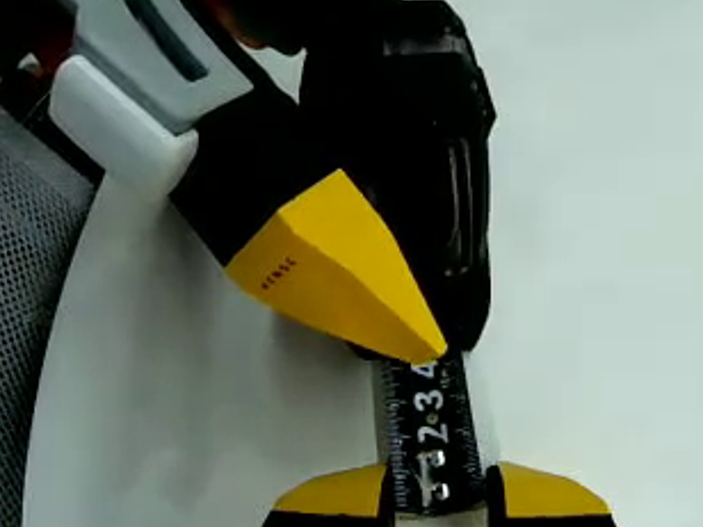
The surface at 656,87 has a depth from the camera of 200 mm.
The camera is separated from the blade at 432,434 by 115 mm.
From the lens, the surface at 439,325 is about 130 mm away.
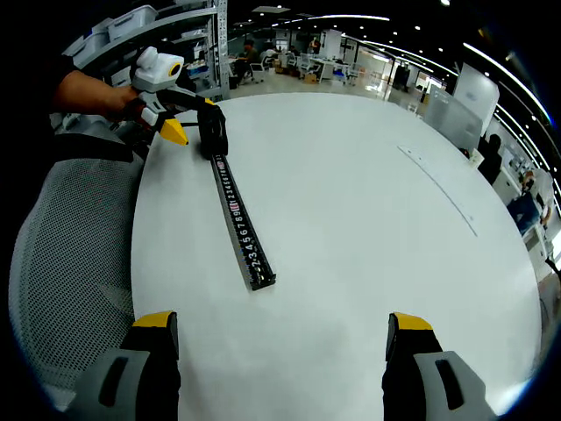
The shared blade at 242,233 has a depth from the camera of 196 mm.
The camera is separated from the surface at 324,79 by 3129 mm.
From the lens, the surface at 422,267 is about 190 mm away.
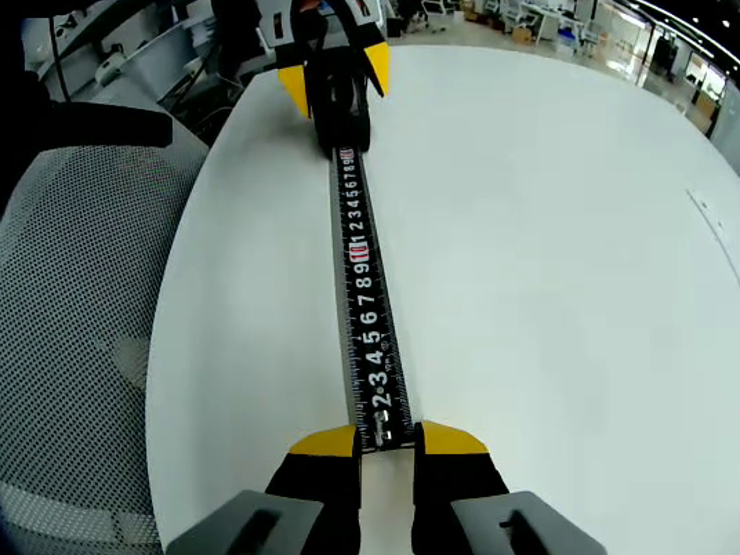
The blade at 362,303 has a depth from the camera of 143 mm.
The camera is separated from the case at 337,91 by 204 mm.
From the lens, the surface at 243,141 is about 253 mm away.
